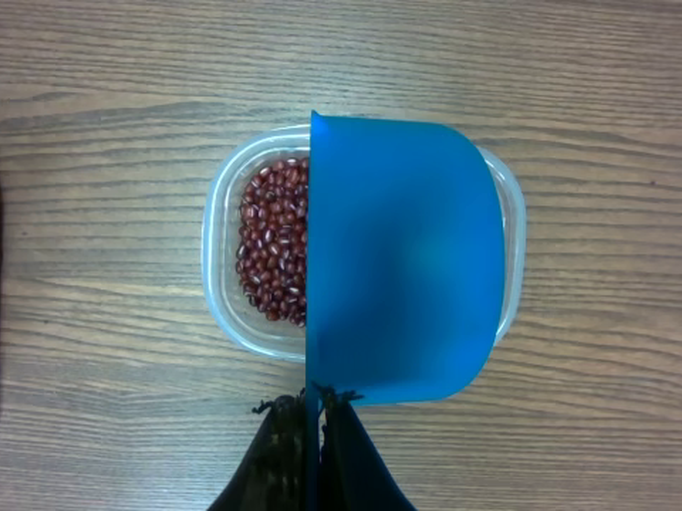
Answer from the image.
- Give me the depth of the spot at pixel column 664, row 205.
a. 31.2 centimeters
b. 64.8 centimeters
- a
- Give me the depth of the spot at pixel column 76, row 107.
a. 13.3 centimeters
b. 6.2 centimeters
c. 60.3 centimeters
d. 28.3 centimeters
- d
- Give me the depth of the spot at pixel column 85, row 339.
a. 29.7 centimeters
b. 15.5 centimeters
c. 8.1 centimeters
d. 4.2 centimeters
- a
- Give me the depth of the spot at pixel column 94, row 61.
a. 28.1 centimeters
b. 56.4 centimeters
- a
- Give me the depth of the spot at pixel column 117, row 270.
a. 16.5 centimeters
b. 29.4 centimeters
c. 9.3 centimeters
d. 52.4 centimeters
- b
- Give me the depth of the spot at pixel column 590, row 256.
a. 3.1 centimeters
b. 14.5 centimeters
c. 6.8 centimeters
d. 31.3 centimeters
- d
